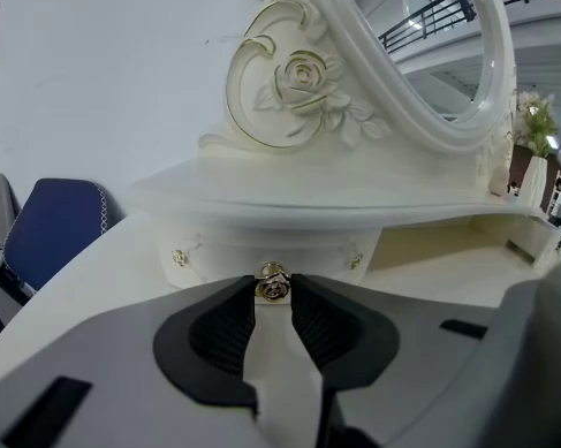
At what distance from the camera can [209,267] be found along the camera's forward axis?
0.12 m

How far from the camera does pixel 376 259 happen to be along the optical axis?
0.650 ft

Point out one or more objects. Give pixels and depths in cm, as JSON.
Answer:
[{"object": "shelf", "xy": [364, 204], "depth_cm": 10.0}, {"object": "small gold knob", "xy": [273, 287], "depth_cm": 11.3}]

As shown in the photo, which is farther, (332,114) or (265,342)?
(332,114)

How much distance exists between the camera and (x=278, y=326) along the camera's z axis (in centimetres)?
12.4

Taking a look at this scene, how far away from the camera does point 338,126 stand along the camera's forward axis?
0.611 ft

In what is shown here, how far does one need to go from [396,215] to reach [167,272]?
170mm

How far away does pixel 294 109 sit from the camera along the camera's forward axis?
0.17 meters

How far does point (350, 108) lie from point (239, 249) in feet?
0.67

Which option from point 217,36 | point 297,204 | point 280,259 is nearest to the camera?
point 297,204

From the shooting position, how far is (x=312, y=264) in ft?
0.40

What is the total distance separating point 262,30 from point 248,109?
0.327 ft

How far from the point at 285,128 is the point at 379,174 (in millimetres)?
147

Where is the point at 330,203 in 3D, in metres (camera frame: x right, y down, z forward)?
(0.029, -0.012, 0.099)

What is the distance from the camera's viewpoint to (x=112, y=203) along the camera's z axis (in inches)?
9.15

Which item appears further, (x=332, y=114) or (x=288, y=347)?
(x=332, y=114)

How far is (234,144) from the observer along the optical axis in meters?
0.18

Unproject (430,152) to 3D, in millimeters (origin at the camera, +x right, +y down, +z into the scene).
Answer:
(236, -101, 210)
